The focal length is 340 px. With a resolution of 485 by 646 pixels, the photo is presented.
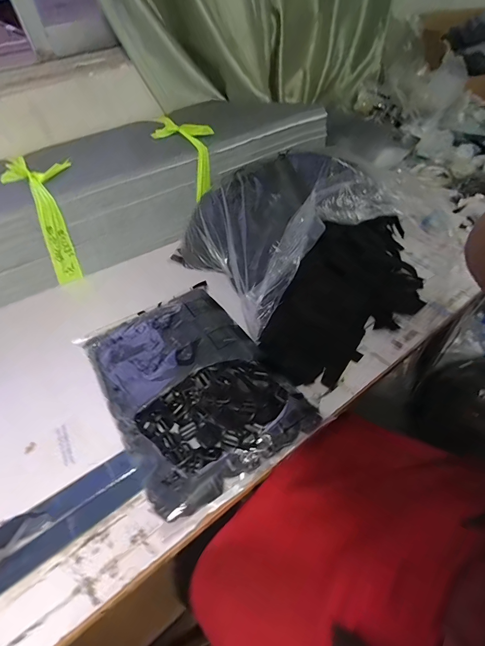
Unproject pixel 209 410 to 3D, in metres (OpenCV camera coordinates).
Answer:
(-0.055, 0.145, 0.564)

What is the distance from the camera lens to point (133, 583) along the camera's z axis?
0.429 meters

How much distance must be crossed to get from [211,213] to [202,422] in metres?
0.437

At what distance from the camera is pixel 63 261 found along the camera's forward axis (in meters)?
0.763

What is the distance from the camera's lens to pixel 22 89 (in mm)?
771

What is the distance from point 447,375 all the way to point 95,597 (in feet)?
3.068

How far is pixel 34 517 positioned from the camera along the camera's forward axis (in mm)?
481

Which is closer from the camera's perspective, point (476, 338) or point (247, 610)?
point (247, 610)

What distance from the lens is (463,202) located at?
90.0 centimetres

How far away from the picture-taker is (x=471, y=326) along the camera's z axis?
3.141 feet

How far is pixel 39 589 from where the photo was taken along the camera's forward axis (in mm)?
428

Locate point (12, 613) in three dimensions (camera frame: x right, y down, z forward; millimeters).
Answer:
(-280, 354, 414)

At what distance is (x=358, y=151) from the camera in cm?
112.6

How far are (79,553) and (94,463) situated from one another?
11.6 cm

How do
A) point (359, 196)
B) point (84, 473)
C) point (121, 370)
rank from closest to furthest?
point (84, 473) → point (121, 370) → point (359, 196)

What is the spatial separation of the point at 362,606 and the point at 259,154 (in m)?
0.874

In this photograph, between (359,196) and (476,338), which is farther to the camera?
(476,338)

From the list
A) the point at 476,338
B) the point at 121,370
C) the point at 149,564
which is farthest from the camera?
the point at 476,338

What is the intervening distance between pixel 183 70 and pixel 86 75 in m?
0.233

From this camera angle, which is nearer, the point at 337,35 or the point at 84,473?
the point at 84,473

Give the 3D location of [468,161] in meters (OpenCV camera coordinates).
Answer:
(0.644, -0.460, 0.972)

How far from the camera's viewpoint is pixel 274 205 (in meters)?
0.703

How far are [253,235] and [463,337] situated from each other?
0.702 metres
